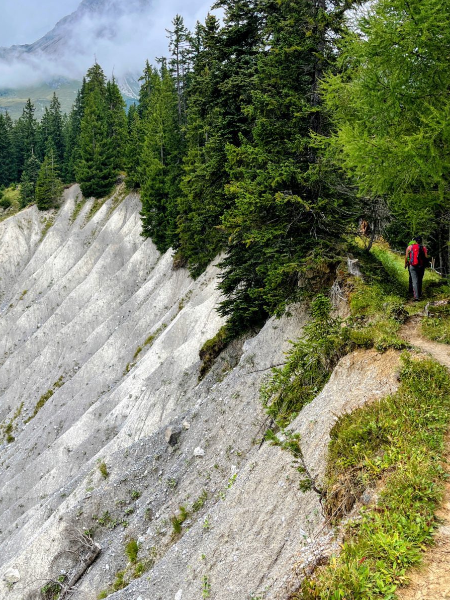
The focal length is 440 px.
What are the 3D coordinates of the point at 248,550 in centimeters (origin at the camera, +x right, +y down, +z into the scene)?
(42, 452, 793)

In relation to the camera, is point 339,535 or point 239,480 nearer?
point 339,535

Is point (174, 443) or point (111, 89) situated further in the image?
point (111, 89)

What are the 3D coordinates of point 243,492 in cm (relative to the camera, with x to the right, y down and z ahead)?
(41, 444, 1014)

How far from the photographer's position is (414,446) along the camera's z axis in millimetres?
6217

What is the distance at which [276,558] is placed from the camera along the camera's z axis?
687cm

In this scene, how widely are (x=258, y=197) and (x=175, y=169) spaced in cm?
3091

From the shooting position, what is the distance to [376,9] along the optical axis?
996 centimetres

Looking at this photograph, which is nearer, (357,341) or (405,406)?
(405,406)

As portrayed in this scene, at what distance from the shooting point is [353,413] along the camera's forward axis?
770 cm

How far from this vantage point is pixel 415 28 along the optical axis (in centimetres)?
939

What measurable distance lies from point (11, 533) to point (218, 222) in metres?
21.8

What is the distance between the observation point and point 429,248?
2479 cm

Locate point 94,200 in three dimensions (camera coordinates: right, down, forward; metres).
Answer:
(-19.19, -14.62, 63.81)

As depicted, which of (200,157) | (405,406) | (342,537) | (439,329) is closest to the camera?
(342,537)

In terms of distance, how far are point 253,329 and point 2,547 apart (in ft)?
59.0

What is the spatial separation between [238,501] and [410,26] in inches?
437

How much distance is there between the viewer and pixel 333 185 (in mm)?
14849

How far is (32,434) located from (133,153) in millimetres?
39600

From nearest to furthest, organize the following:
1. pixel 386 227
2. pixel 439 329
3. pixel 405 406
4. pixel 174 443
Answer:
pixel 405 406, pixel 439 329, pixel 174 443, pixel 386 227

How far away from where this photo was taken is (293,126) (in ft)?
48.5

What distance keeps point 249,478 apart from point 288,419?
1798mm

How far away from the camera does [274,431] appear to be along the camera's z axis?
11970 mm
